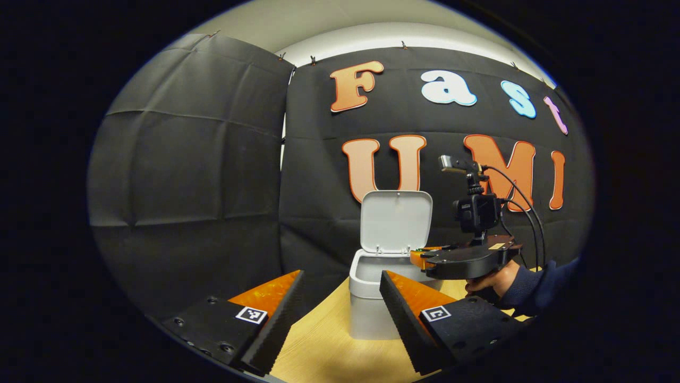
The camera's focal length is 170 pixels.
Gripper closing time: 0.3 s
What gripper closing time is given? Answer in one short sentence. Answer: The gripper closing time is 0.3 s.
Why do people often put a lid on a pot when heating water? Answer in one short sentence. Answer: A lid keeps heat in so the water boils sooner.
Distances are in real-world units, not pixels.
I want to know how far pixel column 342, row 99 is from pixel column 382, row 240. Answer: 70.7 centimeters.
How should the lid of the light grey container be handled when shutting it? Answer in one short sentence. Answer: Lower the lid gently so the hinge isn't strained.
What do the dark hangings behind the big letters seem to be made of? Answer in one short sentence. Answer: They seem to be made of black fabric.
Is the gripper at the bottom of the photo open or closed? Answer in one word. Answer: Open
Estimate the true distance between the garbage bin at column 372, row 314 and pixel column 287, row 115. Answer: 99.6 centimeters.
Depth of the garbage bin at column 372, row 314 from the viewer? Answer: 30.6 centimeters.
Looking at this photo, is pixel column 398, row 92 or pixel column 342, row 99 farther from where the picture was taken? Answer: Pixel column 342, row 99.
